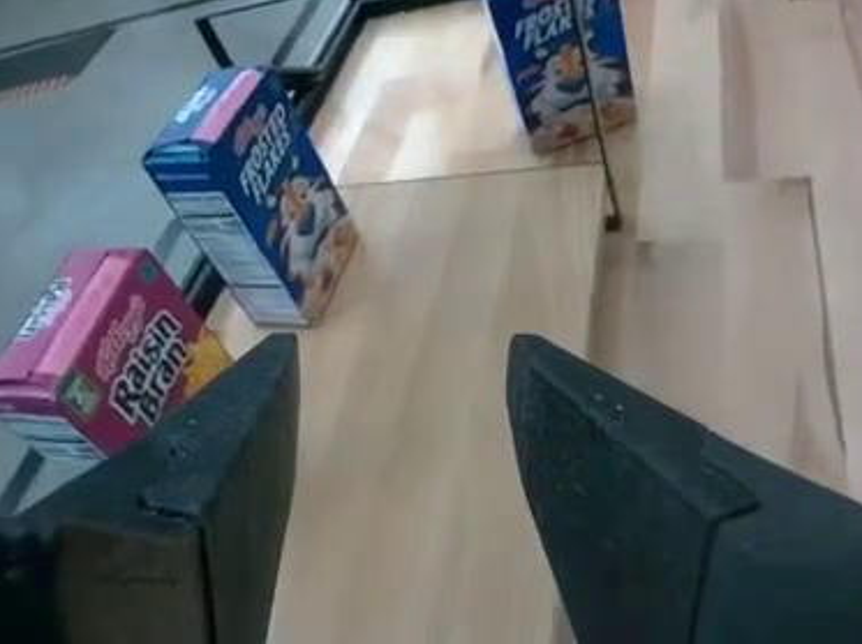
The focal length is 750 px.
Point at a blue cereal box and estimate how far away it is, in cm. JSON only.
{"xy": [234, 169], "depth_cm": 34.6}
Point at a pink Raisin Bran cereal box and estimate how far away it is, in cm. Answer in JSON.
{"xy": [112, 356], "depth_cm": 27.3}
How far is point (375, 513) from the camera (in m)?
0.31
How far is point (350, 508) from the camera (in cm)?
31.6
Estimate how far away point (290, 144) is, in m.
0.38
